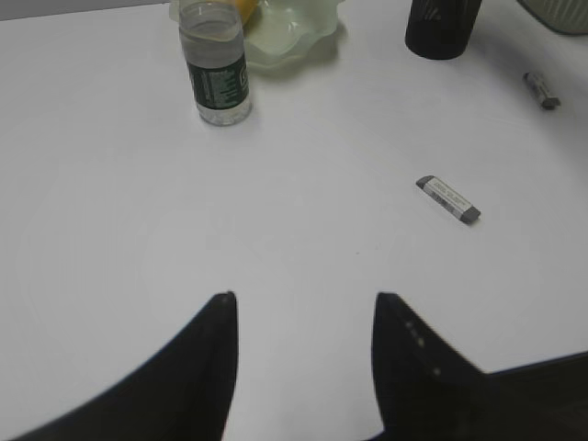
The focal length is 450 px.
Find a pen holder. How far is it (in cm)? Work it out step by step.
Pixel: (439, 27)
Edges: (406, 29), (471, 29)
Size in the image = 471 − 406 = 65 px
Physical size ≈ 7.5 cm
Depth = focal length × physical size ÷ size in the image = 450 × 7.5 ÷ 65 = 51.9 cm
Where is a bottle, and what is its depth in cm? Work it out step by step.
Pixel: (211, 28)
Edges: (188, 64), (244, 58)
Size in the image = √((244 − 188)² + (64 − 58)²) = 56 px
Physical size ≈ 5.5 cm
Depth = focal length × physical size ÷ size in the image = 450 × 5.5 ÷ 56 = 44.2 cm
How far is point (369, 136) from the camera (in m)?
0.48
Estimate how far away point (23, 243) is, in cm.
40.3
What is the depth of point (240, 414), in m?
0.32
